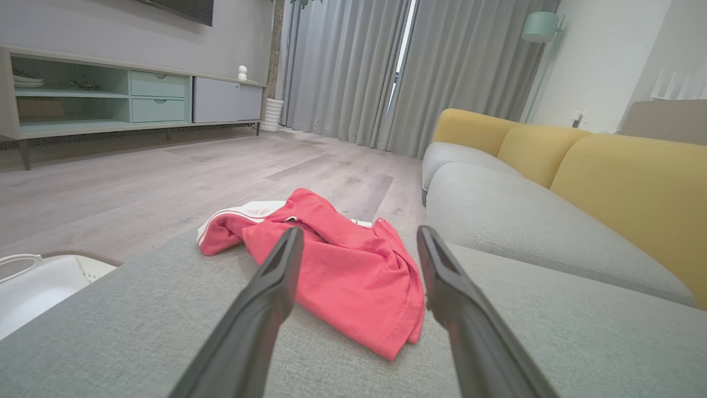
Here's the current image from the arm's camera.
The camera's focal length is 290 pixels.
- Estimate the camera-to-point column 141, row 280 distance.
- Maybe 1 foot.
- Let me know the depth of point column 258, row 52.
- Roughly 10 feet.
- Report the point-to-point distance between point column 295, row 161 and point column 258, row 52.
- Best guess: 5 feet.
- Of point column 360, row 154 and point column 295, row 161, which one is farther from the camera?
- Point column 360, row 154 is deeper.
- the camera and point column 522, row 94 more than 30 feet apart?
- no
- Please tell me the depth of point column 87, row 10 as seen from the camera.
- I'd estimate 5 feet.
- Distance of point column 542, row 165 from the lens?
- Roughly 6 feet.
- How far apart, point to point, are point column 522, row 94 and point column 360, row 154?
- The distance is about 7 feet.
